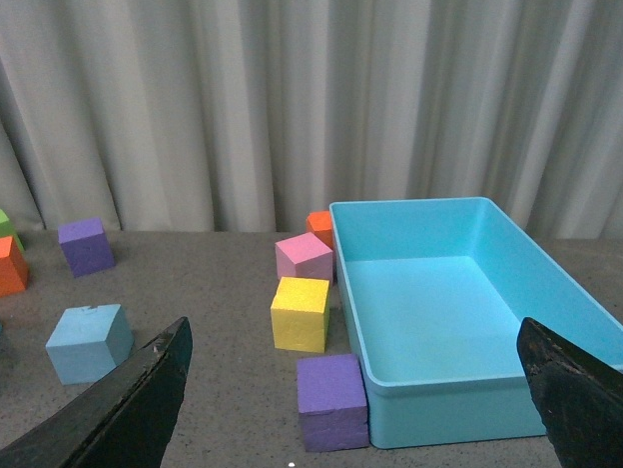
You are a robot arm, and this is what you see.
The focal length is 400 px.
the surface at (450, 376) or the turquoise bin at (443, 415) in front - The turquoise bin at (443, 415).
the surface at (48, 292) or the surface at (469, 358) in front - The surface at (469, 358).
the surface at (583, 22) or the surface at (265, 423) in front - The surface at (265, 423).
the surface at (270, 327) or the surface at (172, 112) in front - The surface at (270, 327).
